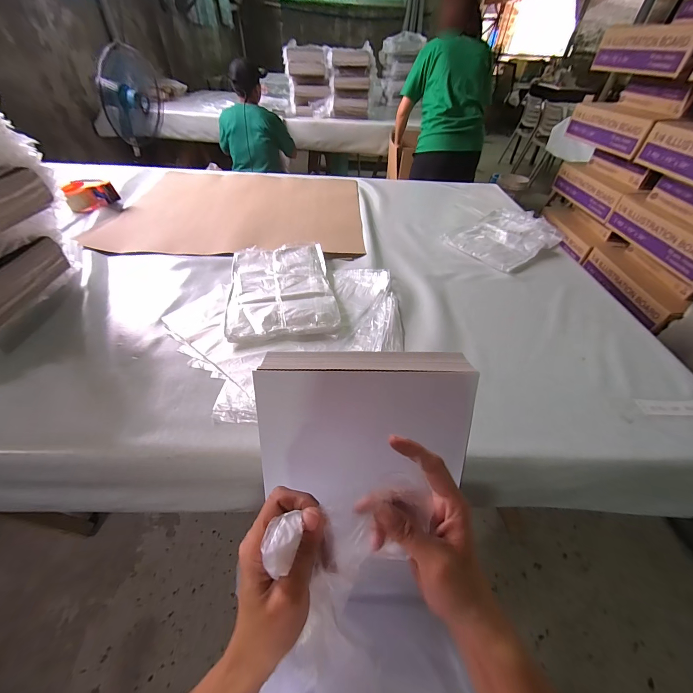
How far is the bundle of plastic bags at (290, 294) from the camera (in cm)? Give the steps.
Edge pixels: (225, 309), (339, 309)
Real size: about 26.9 cm
Size in the image = 339 - 225 = 114 px
Focal length: about 300 px
Distance from the camera = focal length * real size / size in the image = 300 * 26.9 / 114 = 70.8 cm
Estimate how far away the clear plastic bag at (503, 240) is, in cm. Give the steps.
Edge pixels: (444, 242), (561, 237)
Real size: about 36.1 cm
Size in the image = sqrt((561 - 444)^2 + (242 - 237)^2) = 117 px
Distance from the camera = focal length * real size / size in the image = 300 * 36.1 / 117 = 92.6 cm
